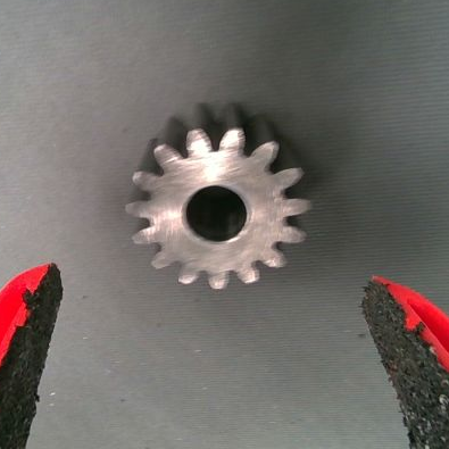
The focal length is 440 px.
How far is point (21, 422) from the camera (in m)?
0.074
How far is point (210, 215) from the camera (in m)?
0.113
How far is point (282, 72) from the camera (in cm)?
11.2
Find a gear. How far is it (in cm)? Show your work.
Location: (226, 181)
Edge pixels: (126, 208), (308, 208)
Span in pixels = 308 - 126 = 182 px
Actual span: about 4.3 cm
Depth = focal length * actual span / span in pixels = 440 * 4.3 / 182 = 10.4 cm
